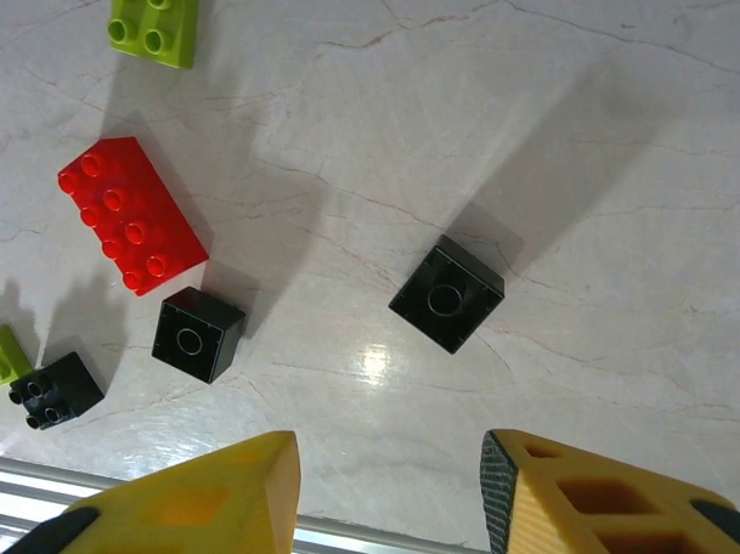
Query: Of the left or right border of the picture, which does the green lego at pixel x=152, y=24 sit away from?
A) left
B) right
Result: B) right
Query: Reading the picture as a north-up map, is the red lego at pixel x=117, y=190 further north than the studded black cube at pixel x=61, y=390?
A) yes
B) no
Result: A) yes
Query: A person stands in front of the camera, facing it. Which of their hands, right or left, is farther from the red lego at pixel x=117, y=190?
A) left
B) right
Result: A) left
